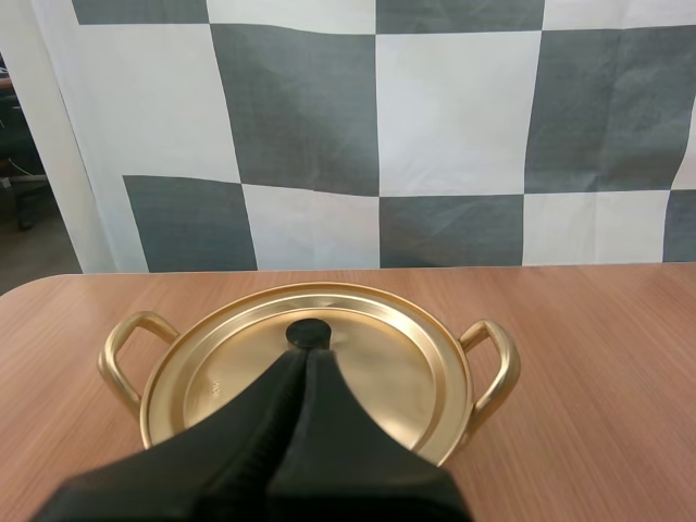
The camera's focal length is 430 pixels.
From the camera, how far is the spot at pixel 131,293?
approx. 429 mm
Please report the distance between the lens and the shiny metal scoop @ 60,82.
no shiny metal scoop visible
Where in the image can you see a gold lid?
381,358
